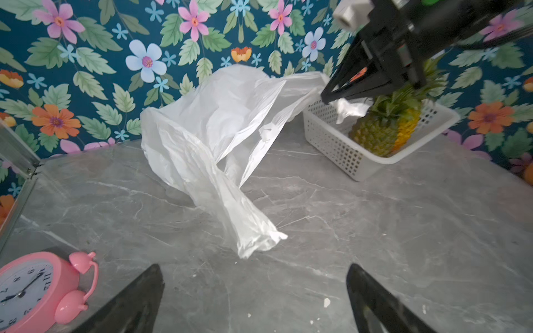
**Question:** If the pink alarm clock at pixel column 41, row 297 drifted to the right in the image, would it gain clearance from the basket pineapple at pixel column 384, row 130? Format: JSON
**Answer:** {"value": "no"}

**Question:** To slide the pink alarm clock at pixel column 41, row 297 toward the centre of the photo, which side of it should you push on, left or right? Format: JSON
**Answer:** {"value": "left"}

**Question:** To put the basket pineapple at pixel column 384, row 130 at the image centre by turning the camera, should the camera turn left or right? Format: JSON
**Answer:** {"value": "right"}

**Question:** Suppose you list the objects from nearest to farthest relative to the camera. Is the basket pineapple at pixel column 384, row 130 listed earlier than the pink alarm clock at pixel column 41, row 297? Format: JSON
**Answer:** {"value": "no"}

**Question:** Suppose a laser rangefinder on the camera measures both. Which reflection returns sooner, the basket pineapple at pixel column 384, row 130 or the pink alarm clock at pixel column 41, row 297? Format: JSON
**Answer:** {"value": "the pink alarm clock"}

